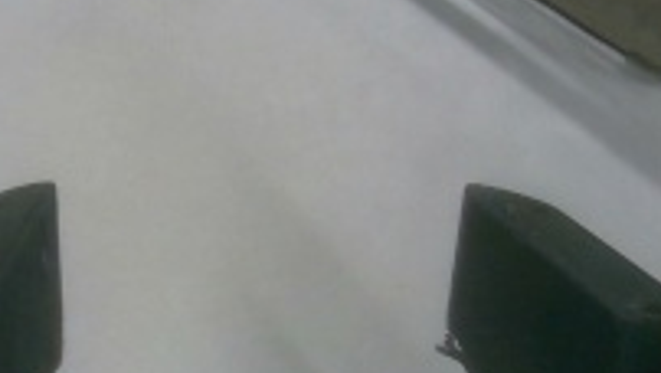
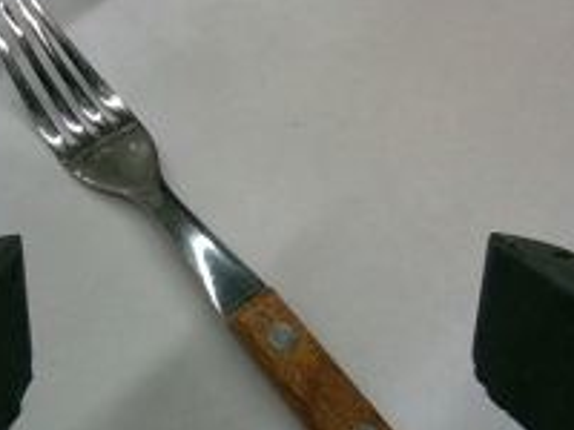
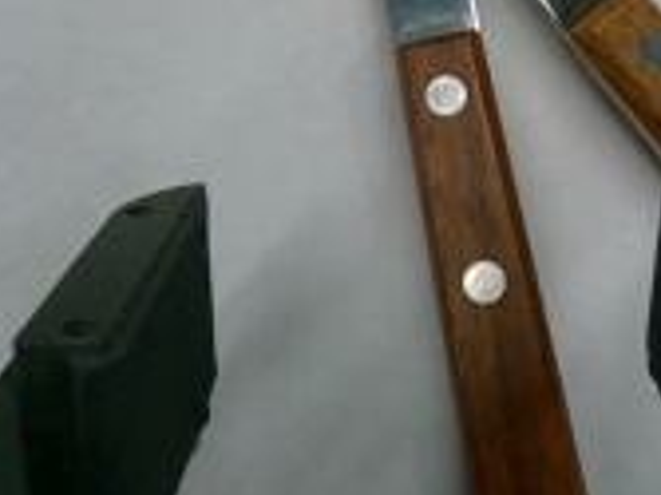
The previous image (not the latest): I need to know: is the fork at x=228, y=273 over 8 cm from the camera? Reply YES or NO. YES
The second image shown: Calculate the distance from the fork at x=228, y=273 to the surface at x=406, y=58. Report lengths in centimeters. 9.5 cm
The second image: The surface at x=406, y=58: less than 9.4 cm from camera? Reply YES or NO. NO
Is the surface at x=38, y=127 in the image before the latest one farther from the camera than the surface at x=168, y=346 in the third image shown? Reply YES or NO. YES
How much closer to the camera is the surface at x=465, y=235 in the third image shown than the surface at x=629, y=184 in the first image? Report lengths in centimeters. 6.9 cm
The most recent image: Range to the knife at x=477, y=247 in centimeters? 12.0 cm
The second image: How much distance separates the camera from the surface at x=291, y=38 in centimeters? 19.4 cm
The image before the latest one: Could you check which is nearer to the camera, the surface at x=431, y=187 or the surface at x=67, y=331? The surface at x=67, y=331
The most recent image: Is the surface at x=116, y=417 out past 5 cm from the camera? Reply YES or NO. YES
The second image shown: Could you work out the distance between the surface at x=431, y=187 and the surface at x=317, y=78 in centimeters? 4.6 cm
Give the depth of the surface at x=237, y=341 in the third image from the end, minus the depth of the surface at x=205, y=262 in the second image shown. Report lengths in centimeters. 2.2 cm
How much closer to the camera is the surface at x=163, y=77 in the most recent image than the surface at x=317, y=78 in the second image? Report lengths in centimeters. 5.6 cm
